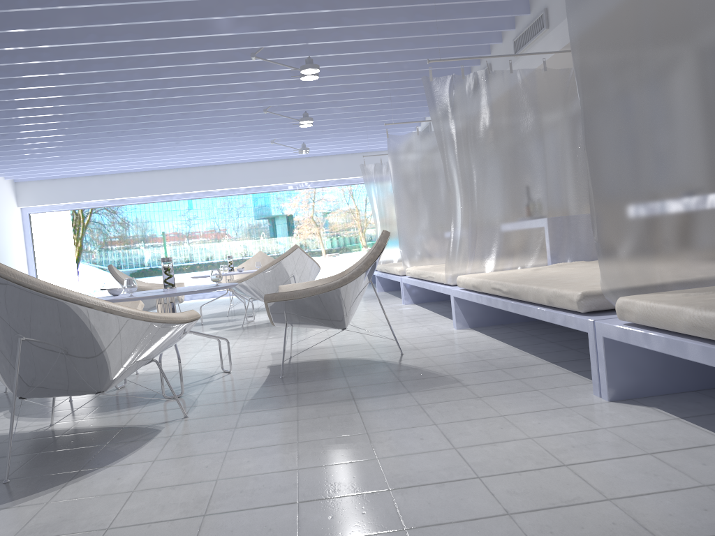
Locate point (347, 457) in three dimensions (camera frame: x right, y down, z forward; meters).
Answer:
(-0.03, 0.61, 1.99)

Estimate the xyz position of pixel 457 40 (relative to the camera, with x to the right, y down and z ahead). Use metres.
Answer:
(0.94, -2.13, 5.79)

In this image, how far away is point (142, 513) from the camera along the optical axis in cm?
170

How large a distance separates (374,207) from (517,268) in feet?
14.9

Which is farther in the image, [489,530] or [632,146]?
[632,146]

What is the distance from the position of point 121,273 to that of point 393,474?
5.72m

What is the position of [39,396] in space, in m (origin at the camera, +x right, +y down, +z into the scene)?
(-1.23, 0.50, 2.40)

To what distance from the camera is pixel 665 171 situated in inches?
93.3

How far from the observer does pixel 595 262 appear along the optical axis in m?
4.23

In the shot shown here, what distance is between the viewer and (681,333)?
76.2 inches

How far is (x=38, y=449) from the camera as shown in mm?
2453

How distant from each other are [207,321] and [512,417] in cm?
537

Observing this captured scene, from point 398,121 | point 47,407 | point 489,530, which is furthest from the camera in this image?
point 398,121

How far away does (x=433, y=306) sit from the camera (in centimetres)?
631

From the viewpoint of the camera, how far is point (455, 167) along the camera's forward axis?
14.8 ft

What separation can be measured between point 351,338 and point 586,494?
3152mm

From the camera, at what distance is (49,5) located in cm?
410

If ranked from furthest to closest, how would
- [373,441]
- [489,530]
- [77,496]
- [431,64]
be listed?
1. [431,64]
2. [373,441]
3. [77,496]
4. [489,530]

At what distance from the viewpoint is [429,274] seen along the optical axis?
540 cm

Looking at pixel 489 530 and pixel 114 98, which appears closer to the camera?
pixel 489 530

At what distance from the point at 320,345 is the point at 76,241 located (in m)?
10.3

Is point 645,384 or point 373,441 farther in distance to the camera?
point 645,384

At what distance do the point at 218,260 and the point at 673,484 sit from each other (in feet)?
40.4
